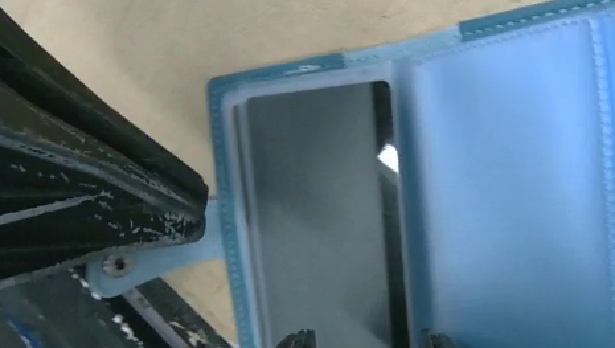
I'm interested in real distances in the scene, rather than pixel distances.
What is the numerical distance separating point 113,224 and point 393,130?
86 millimetres

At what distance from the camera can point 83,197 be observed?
162 mm

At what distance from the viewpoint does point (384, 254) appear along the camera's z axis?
15.4cm

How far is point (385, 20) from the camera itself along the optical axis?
16.1 cm

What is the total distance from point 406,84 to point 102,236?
0.321 ft

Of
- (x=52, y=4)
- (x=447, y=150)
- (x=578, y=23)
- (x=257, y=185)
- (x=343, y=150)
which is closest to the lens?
(x=578, y=23)

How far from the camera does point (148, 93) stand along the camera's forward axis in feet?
0.760

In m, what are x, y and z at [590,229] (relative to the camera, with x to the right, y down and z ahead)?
(0.057, 0.011, 0.109)

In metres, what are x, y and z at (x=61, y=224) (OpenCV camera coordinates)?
(-0.067, 0.014, 0.166)

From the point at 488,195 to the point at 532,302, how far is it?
2.6 cm

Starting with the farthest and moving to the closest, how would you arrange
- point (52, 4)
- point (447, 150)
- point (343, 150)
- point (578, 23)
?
point (52, 4) > point (343, 150) > point (447, 150) > point (578, 23)

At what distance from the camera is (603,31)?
0.101 metres

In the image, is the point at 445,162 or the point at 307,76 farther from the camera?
the point at 307,76

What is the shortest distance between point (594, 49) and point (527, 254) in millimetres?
45

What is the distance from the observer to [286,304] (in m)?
0.184

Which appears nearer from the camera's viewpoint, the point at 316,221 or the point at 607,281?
the point at 607,281

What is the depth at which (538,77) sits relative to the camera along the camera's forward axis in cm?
11.3

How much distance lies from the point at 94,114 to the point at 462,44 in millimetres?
95

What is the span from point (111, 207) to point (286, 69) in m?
0.065

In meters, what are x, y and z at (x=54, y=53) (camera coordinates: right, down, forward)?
(-0.110, -0.052, 0.270)

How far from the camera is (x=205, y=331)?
0.233 meters

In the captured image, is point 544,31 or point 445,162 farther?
point 445,162

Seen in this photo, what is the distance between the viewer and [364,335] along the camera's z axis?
0.163m
